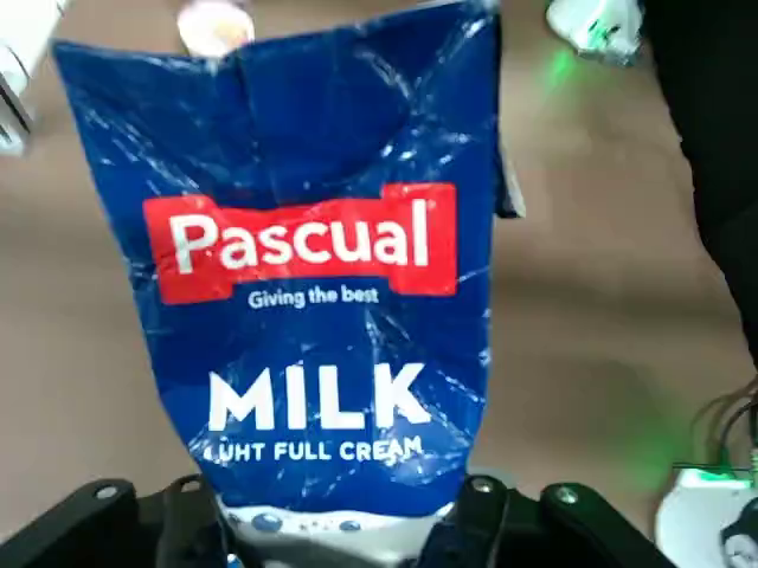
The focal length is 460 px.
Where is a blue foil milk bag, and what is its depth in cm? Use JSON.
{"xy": [301, 188], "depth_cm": 7.7}
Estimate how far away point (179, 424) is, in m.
0.084
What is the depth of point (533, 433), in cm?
62.6
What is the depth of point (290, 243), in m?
0.081
